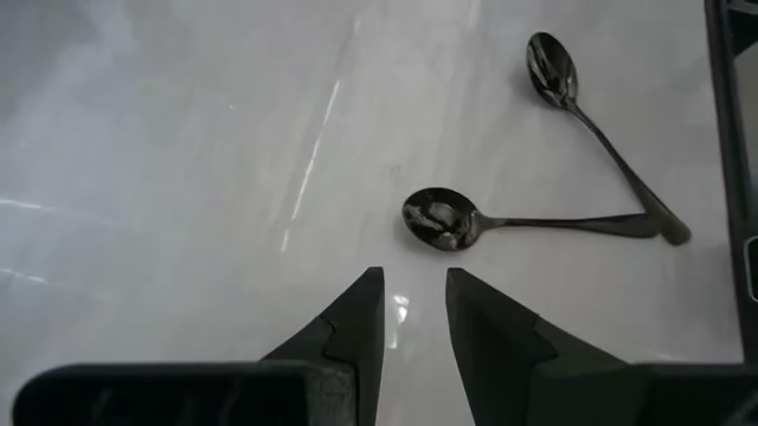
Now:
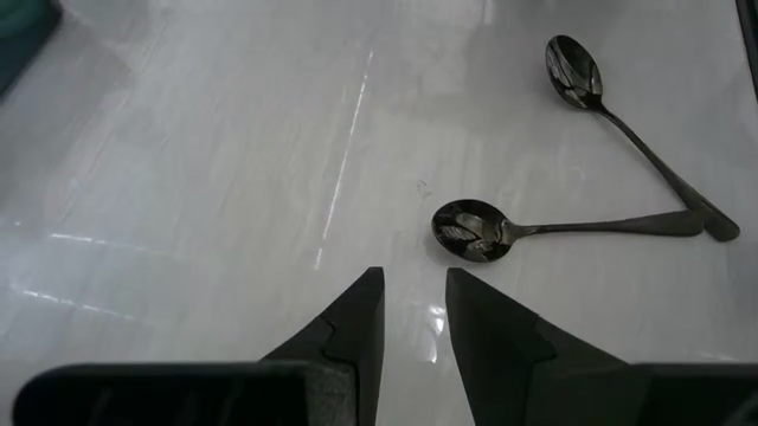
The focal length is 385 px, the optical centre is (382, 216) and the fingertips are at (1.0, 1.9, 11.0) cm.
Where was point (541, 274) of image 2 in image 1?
[507, 266]
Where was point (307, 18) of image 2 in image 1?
out of view
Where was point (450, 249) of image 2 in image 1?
[419, 235]
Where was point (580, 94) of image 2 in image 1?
[557, 92]
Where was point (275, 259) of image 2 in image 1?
[241, 238]
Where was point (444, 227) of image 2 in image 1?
[415, 213]
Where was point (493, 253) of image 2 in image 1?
[461, 243]
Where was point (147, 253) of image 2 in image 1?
[97, 225]
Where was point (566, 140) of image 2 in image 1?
[539, 137]
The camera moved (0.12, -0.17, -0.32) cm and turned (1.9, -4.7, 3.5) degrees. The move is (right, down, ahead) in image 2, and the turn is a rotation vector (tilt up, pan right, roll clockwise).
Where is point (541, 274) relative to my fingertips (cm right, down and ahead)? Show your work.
Match in image 1: (507, 266)
Lens distortion: small
Corrected for the turn = (507, 266) rotated by (-1.9, 4.7, -3.5) degrees = (547, 272)
Shift in x = 547 − 541 = 6 px, too small to triangulate
Estimated depth ≈ 22.9 cm
Right of the camera = (x − centre x) × depth / focal length = (541 − 382) × 22.9 / 385 = 9.5 cm
Down from the camera = (y − centre y) × depth / focal length = (274 − 216) × 22.9 / 385 = 3.4 cm
Offset = (right, down, depth) − fingertips = (9.5, 3.4, 22.9) − (1.0, 1.9, 11.0) = (8.5, 1.5, 11.9) cm
If I closed now, would that point be between the fingertips? no
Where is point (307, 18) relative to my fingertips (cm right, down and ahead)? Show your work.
Match in image 1: out of view, so can't triangulate
Estimated depth ≈ 29.7 cm
Right of the camera ≈ -5.8 cm
Down from the camera ≈ -15.5 cm
Offset = (right, down, depth) − fingertips = (-5.8, -15.5, 29.7) − (1.0, 1.9, 11.0) = (-6.8, -17.4, 18.7) cm
If I closed now, would that point be between the fingertips? no
